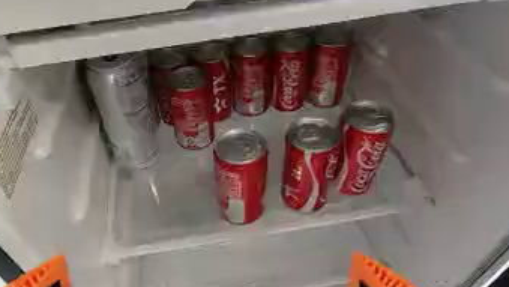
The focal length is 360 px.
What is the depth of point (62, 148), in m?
0.336
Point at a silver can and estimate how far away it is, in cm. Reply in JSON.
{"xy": [122, 104], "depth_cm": 42.0}
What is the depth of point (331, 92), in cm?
54.6
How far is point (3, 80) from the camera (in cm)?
24.8
